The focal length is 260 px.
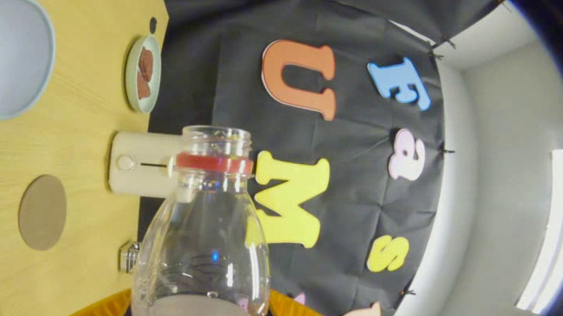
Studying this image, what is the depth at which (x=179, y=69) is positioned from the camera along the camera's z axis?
2.387ft

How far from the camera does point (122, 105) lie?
431mm

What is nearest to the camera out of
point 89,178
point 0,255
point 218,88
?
point 0,255

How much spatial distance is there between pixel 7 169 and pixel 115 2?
0.362 metres

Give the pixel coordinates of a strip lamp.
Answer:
(556,227)

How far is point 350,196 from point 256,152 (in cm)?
41.1

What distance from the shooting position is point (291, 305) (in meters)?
0.109

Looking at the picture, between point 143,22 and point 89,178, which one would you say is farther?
point 143,22

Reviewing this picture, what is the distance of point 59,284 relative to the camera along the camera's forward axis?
202mm

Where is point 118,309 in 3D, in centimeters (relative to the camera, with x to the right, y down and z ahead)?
(-6.8, 7.9, 8.3)

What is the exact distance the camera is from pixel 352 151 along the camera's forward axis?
38.04 inches

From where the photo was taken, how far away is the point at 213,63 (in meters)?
0.768

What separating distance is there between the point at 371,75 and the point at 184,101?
30.12 inches

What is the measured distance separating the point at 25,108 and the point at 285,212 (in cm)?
82.6

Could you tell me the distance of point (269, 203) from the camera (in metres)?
0.836

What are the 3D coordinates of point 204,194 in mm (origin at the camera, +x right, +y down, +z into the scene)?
(-28, 15, 93)

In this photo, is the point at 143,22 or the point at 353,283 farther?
the point at 353,283

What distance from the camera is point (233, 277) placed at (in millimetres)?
86
